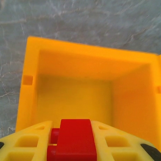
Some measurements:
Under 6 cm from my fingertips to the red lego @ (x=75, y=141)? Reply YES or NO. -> YES
